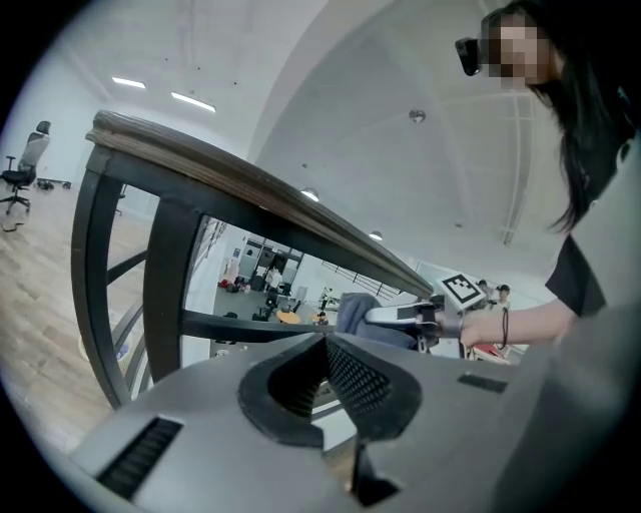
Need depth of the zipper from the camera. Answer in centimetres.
not in view
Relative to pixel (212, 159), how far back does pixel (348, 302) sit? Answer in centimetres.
roughly 10.2 cm
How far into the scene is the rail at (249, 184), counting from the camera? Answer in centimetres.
roughly 18.1 cm
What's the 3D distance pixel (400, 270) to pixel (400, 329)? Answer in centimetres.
roughly 28.4 cm
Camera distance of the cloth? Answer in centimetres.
roughly 23.4 cm
